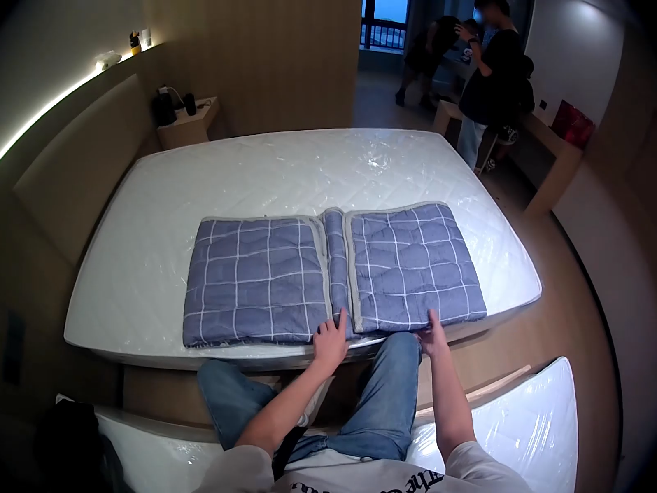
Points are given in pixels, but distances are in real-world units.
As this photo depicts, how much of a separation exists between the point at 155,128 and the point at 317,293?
1647 millimetres

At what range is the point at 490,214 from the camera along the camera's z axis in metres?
0.947

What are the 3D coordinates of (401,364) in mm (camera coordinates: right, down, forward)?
(174, 276, 533)

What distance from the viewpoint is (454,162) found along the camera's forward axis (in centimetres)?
115.3

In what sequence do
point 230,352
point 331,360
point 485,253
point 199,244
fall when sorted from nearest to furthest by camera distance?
point 331,360 → point 230,352 → point 199,244 → point 485,253

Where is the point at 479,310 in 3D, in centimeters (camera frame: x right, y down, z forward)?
(44.0, 18.5, 62.3)

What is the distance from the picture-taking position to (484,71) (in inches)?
33.31

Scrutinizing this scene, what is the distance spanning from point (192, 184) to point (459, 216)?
3.703 ft

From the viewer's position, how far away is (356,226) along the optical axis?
779 mm

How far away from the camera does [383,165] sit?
107.5 centimetres

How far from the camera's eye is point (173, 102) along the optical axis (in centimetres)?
139.8

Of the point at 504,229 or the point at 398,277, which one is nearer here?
the point at 398,277

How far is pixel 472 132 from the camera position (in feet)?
3.809

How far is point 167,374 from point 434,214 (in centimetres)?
116.1

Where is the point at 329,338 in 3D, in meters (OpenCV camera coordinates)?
(0.003, 0.211, 0.555)

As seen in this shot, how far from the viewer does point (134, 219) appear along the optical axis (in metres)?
0.831

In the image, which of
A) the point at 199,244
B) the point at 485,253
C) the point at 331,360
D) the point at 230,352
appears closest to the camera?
the point at 331,360

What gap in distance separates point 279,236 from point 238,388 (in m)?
0.444

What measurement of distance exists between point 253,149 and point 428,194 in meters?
0.833

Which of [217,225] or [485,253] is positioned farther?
[485,253]

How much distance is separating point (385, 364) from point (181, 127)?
182.1 centimetres

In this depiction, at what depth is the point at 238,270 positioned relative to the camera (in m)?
0.670

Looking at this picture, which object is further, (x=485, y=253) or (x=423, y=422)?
(x=485, y=253)
